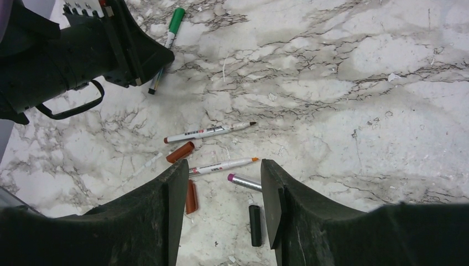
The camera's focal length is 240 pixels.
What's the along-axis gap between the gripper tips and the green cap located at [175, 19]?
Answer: 11.6 inches
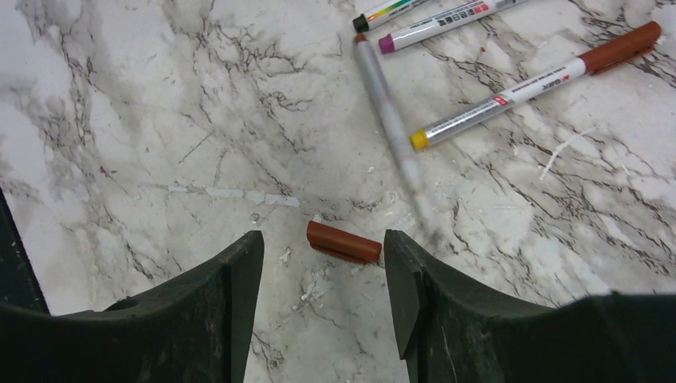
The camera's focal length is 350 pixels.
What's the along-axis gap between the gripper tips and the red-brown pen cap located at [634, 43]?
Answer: 3.7 inches
